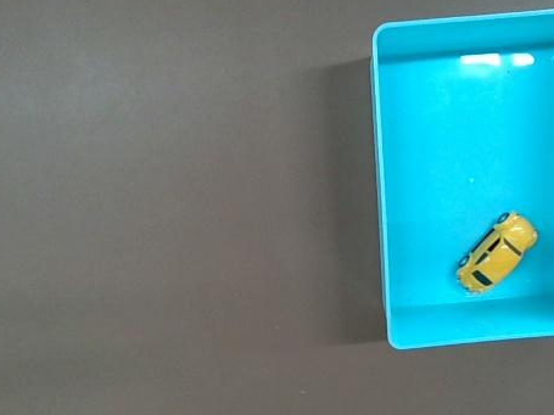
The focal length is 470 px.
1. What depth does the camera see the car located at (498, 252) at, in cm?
54.0 centimeters
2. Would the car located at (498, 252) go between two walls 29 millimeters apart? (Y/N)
N
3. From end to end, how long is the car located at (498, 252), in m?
0.105 meters
